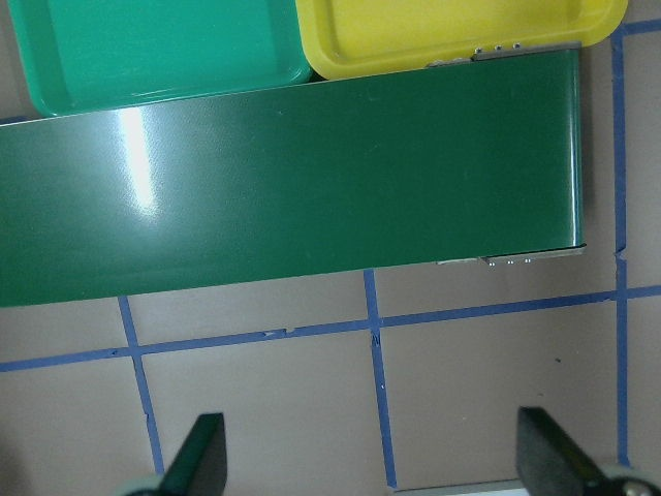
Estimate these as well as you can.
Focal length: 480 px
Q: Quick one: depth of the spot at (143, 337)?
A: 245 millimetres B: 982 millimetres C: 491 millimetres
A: C
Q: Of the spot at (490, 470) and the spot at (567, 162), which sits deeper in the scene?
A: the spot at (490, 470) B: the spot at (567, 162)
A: A
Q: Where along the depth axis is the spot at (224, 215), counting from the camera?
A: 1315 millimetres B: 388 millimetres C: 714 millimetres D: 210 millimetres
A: B
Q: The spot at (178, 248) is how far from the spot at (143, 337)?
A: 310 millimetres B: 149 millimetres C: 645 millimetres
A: B
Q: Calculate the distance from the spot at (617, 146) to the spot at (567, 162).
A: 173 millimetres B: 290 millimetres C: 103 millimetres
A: C
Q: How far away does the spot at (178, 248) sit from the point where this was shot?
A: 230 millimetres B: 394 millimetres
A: B
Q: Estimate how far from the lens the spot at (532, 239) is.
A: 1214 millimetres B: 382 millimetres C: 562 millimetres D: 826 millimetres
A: B
